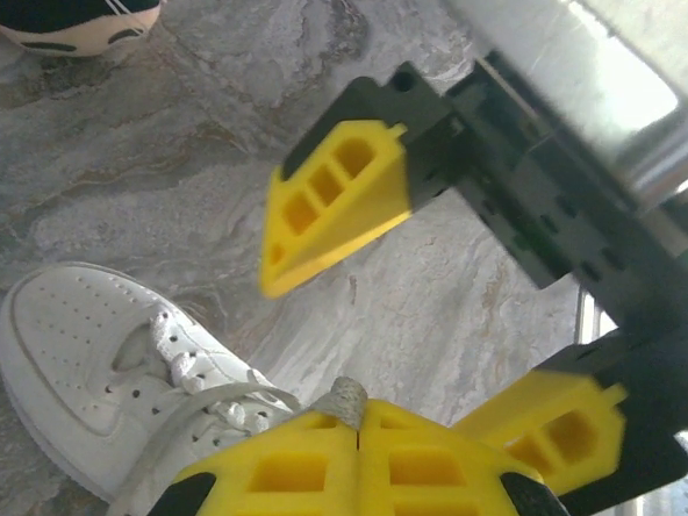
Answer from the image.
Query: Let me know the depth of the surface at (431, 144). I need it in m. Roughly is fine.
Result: About 0.13 m.
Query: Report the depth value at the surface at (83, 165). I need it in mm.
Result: About 336 mm.
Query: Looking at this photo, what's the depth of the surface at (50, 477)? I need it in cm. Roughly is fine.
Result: About 25 cm.
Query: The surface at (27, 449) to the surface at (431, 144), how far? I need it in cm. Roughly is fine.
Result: About 27 cm.
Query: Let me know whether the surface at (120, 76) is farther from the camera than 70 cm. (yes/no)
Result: No.
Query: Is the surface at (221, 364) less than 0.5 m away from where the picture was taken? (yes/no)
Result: Yes.
